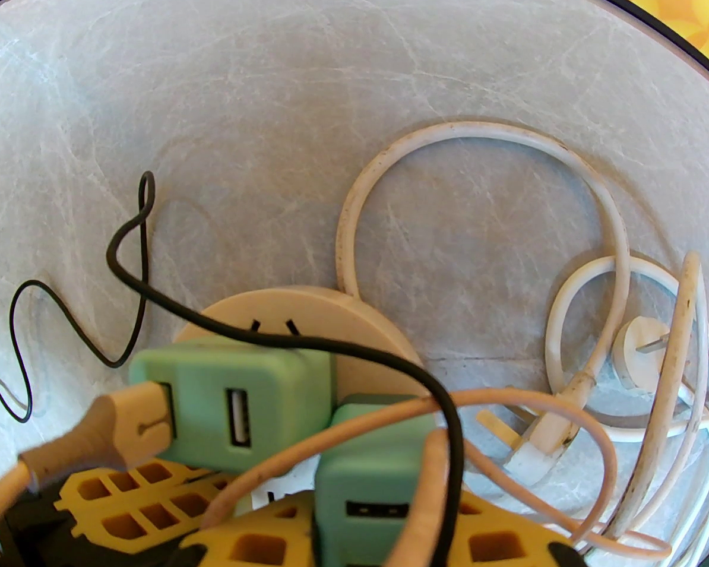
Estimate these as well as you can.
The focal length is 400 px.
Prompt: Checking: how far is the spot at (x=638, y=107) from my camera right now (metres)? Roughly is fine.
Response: The depth is 0.16 m.

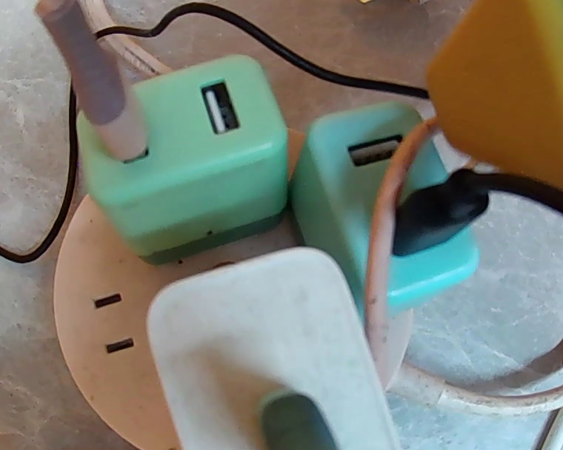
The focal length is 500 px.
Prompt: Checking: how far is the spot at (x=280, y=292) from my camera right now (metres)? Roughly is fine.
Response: The depth is 0.08 m.

